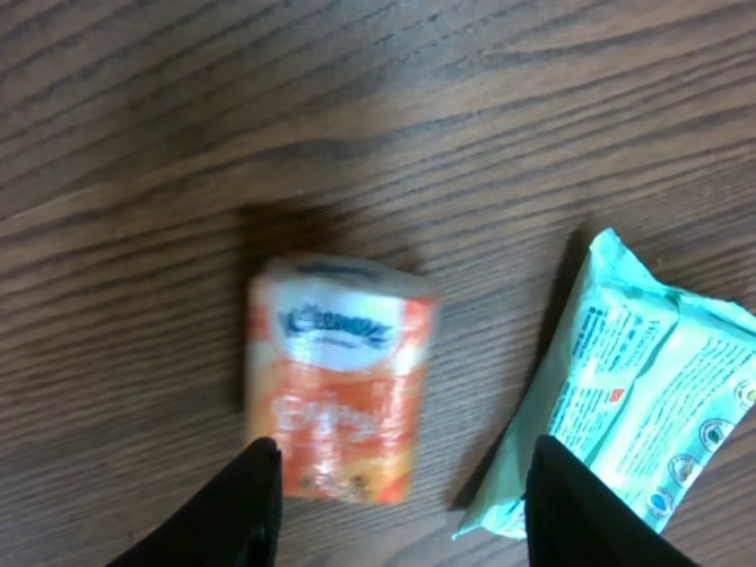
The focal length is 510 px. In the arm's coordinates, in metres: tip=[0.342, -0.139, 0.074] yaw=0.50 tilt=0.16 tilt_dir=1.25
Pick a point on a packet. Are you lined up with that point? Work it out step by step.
Packet: at (663, 359)
Where the gripper would land: (373, 344)
Offset right in the image ≈ 0.093 m
Offset up in the image ≈ -0.013 m
Image right, in the arm's axes = (cos(yaw), sin(yaw)) = (cos(0.50), sin(0.50)) = (0.878, 0.479)
Image up, in the arm's axes = (-sin(yaw), cos(yaw)) = (-0.479, 0.878)
Move = offset right · image right + offset up · image up = 0.093 · (0.878, 0.479) + (-0.013) · (-0.479, 0.878) = (0.088, 0.033) m
Goal = tip + move = (0.342, -0.139) + (0.088, 0.033) = (0.430, -0.106) m
Distance to move = √(0.088² + 0.033²) = 0.094 m
Lined up (within 0.02 m)? 0.094 ≥ 0.02, so no
